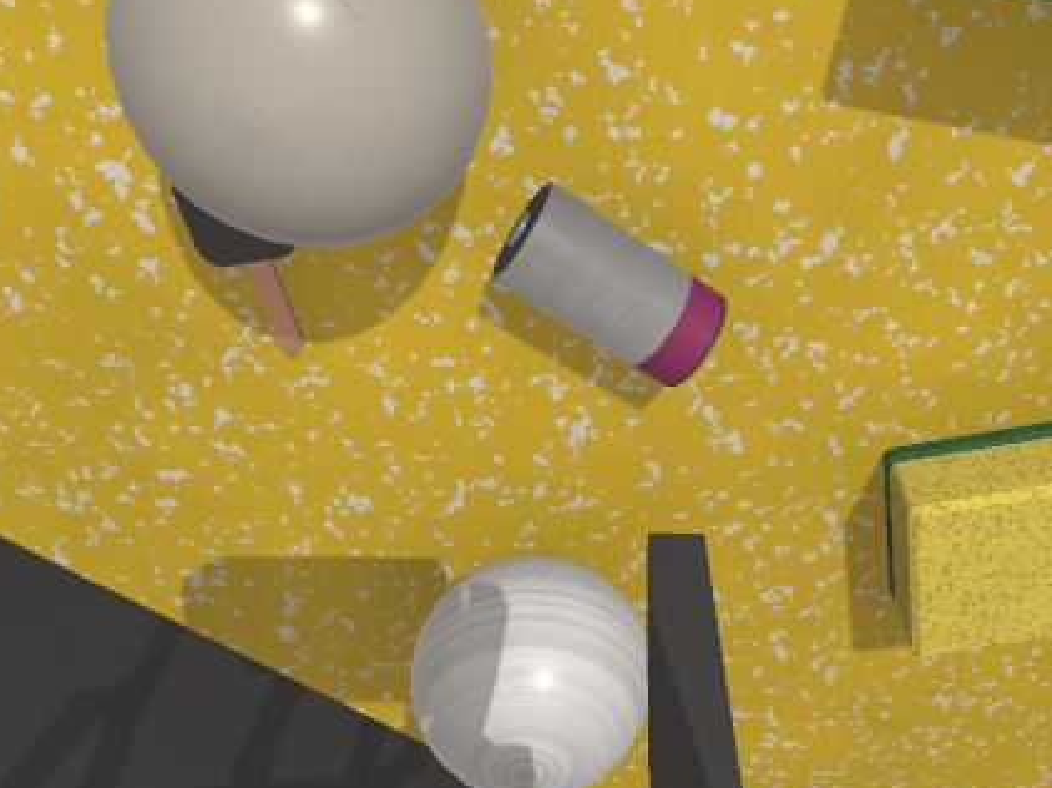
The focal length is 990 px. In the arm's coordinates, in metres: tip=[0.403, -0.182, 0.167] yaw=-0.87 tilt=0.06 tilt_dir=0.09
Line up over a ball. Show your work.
Ball: at (297, 51)
Where the gripper would land: (358, 241)
Error right in the picture ≈ -0.001 m
Error up in the picture ≈ 0.038 m
Picture right, in the arm's axes = (cos(yaw), sin(yaw)) = (cos(-0.87), sin(-0.87)) = (0.645, -0.764)
Picture up, in the arm's axes = (-sin(yaw), cos(yaw)) = (0.764, 0.645)
Move = error right × picture right + error up × picture up = -0.001 × (0.645, -0.764) + 0.038 × (0.764, 0.645) = (0.028, 0.025) m
Goal = tip + move = (0.403, -0.182) + (0.028, 0.025) = (0.431, -0.157) m
Length of the move = √(0.028² + 0.025²) = 0.038 m
Lined up to begin with (within 0.02 m)? 0.038 ≥ 0.02, so no
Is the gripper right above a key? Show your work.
Key: at (253, 258)
Where the gripper would land: (358, 241)
Error right in the picture ≈ -0.038 m
Error up in the picture ≈ -0.023 m
Picture right, in the arm's axes = (cos(yaw), sin(yaw)) = (cos(-0.87), sin(-0.87)) = (0.645, -0.764)
Picture up, in the arm's axes = (-sin(yaw), cos(yaw)) = (0.764, 0.645)
Move = error right × picture right + error up × picture up = -0.038 × (0.645, -0.764) + (-0.023) × (0.764, 0.645) = (-0.042, 0.014) m
Goal = tip + move = (0.403, -0.182) + (-0.042, 0.014) = (0.361, -0.168) m
Length of the move = √((-0.042)² + 0.014²) = 0.044 m
Lined up (within 0.02 m)? 0.044 ≥ 0.02, so no
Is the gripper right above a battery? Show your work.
Battery: at (609, 288)
Where the gripper would land: (358, 241)
Error right in the picture ≈ 0.046 m
Error up in the picture ≈ -0.021 m
Picture right, in the arm's axes = (cos(yaw), sin(yaw)) = (cos(-0.87), sin(-0.87)) = (0.645, -0.764)
Picture up, in the arm's axes = (-sin(yaw), cos(yaw)) = (0.764, 0.645)
Move = error right × picture right + error up × picture up = 0.046 × (0.645, -0.764) + (-0.021) × (0.764, 0.645) = (0.014, -0.049) m
Goal = tip + move = (0.403, -0.182) + (0.014, -0.049) = (0.417, -0.231) m
Length of the move = √(0.014² + (-0.049)²) = 0.051 m
Lined up (within 0.02 m)? 0.051 ≥ 0.02, so no
